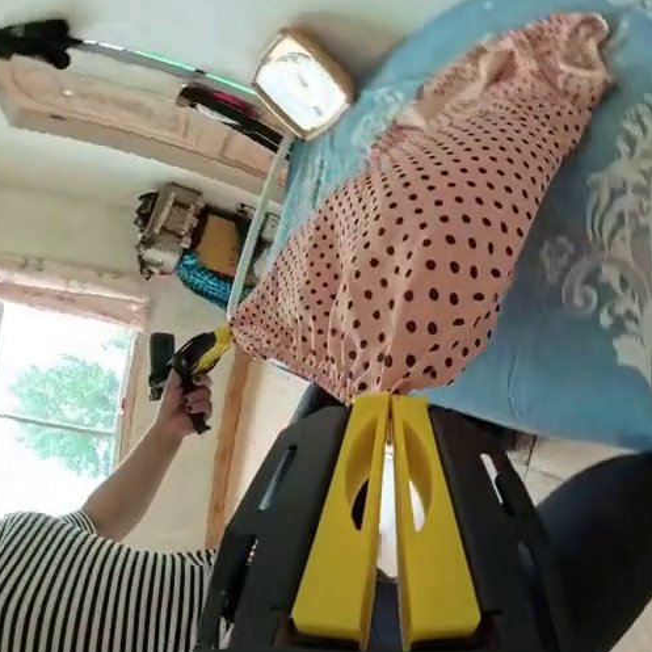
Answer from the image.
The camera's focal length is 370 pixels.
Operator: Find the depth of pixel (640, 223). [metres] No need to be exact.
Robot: 0.3 metres
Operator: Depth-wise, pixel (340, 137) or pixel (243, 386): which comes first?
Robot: Pixel (340, 137)
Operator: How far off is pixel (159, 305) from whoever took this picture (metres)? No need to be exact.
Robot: 3.7 metres
